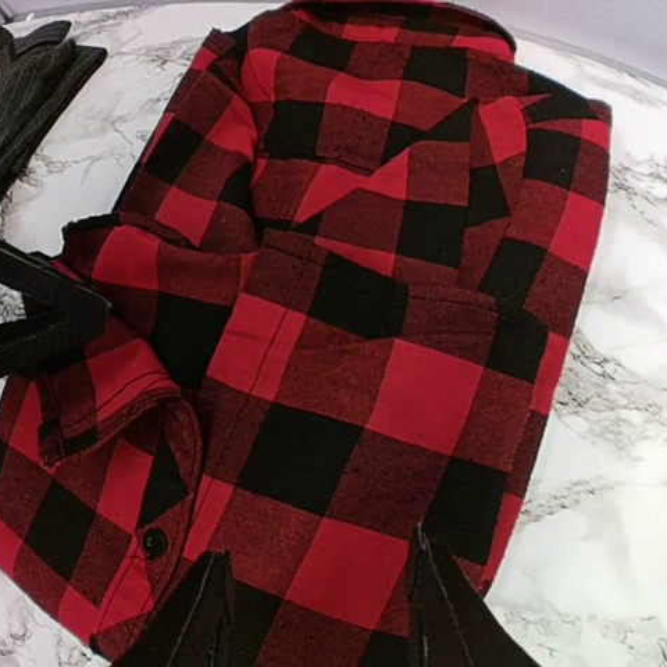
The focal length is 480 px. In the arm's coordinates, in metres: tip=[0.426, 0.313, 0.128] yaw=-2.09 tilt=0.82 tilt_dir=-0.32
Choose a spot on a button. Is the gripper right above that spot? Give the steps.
Button: pixel (154, 542)
Going straight down, the gripper lands at: (354, 536)
Offset right in the image ≈ -0.087 m
Offset up in the image ≈ -0.005 m
Image right, in the arm's axes = (cos(yaw), sin(yaw)) = (cos(-2.09), sin(-2.09)) = (-0.496, -0.868)
Image up, in the arm's axes = (-sin(yaw), cos(yaw)) = (0.868, -0.496)
Move = offset right × image right + offset up × image up = -0.087 × (-0.496, -0.868) + (-0.005) × (0.868, -0.496) = (0.039, 0.078) m
Target = tip + move = (0.426, 0.313) + (0.039, 0.078) = (0.465, 0.391) m
Length of the move = √(0.039² + 0.078²) = 0.087 m
Lined up (within 0.02 m)? 0.087 ≥ 0.02, so no
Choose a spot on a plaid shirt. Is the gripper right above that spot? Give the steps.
Plaid shirt: pixel (339, 257)
Going straight down, the gripper lands at: (354, 536)
Offset right in the image ≈ 0.000 m
Offset up in the image ≈ 0.115 m
Image right, in the arm's axes = (cos(yaw), sin(yaw)) = (cos(-2.09), sin(-2.09)) = (-0.496, -0.868)
Image up, in the arm's axes = (-sin(yaw), cos(yaw)) = (0.868, -0.496)
Move = offset right × image right + offset up × image up = 0.000 × (-0.496, -0.868) + 0.115 × (0.868, -0.496) = (0.100, -0.057) m
Target = tip + move = (0.426, 0.313) + (0.100, -0.057) = (0.526, 0.256) m
Length of the move = √(0.100² + (-0.057)²) = 0.115 m
Lined up (within 0.02 m)? 0.115 ≥ 0.02, so no
